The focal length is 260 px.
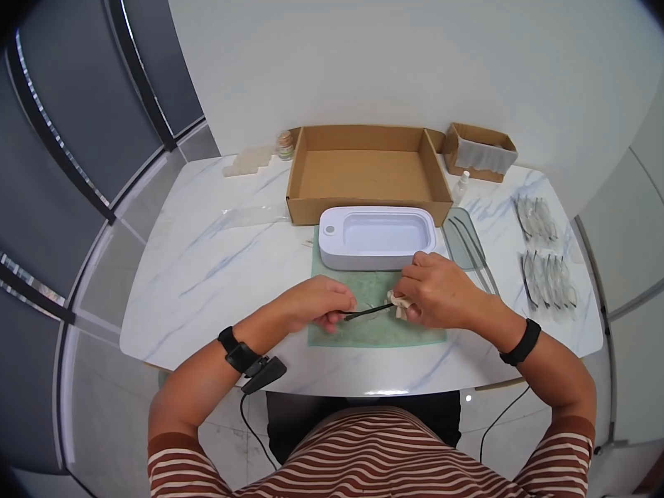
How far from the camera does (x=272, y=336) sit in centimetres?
32.4

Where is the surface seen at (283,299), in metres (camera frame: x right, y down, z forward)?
(-0.065, 0.068, 0.335)

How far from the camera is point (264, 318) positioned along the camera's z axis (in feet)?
1.042

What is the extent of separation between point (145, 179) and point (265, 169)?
7.491ft

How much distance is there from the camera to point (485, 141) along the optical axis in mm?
554

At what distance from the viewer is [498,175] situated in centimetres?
56.3

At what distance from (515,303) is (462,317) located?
25.6 centimetres

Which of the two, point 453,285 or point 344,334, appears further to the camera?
point 344,334

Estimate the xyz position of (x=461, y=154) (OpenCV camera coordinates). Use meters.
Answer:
(0.310, -0.229, 0.530)

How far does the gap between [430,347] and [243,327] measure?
307 mm

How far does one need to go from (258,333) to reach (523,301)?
0.518 metres

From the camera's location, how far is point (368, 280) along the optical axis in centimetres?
46.7

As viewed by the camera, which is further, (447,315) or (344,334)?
(344,334)

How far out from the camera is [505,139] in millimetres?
531

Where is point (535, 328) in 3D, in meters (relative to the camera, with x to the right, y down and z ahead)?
(0.267, 0.104, 0.244)

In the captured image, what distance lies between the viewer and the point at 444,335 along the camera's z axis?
1.335 feet

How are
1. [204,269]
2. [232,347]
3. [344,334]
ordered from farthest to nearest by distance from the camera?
[204,269] > [344,334] > [232,347]

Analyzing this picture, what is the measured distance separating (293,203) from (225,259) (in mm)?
191

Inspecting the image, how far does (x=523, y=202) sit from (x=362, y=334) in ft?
1.754

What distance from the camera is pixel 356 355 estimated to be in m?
0.396

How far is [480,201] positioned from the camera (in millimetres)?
558

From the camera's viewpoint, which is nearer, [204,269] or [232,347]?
[232,347]

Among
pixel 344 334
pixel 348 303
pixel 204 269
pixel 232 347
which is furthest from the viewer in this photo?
pixel 204 269
